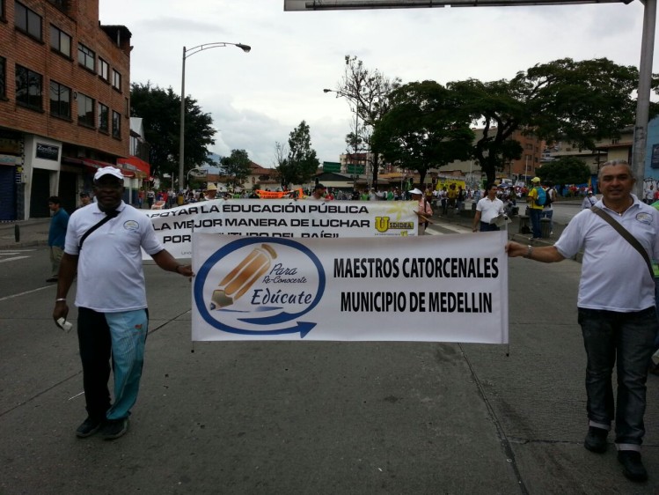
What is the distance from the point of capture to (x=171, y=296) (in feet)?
29.1

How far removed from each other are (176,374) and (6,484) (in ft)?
6.43

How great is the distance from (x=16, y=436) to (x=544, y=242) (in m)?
14.7

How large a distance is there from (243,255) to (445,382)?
212 centimetres

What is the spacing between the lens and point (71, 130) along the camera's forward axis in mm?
30359

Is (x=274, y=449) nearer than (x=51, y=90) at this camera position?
Yes

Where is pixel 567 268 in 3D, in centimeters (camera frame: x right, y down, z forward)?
(539, 47, 1231)

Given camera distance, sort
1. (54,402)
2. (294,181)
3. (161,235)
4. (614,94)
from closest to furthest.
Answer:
(54,402), (161,235), (614,94), (294,181)

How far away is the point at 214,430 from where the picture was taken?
385 centimetres

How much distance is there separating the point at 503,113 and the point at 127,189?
108 ft

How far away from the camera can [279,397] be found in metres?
4.46

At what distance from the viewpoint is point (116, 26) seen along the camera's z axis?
4003cm

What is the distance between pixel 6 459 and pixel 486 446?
306 centimetres

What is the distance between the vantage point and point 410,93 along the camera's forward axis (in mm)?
26344

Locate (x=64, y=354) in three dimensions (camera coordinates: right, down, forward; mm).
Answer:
(-2750, 1110, 5660)

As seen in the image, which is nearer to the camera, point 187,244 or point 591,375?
point 591,375

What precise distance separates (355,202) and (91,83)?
92.5ft

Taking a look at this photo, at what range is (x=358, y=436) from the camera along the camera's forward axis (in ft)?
12.4

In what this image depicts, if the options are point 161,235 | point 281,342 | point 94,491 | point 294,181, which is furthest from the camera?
point 294,181

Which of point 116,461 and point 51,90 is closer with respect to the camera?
point 116,461

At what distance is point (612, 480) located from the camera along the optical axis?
3203 millimetres

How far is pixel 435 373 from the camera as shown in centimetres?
510

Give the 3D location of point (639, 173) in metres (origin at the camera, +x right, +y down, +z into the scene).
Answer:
(6.35, -1.51, 11.18)
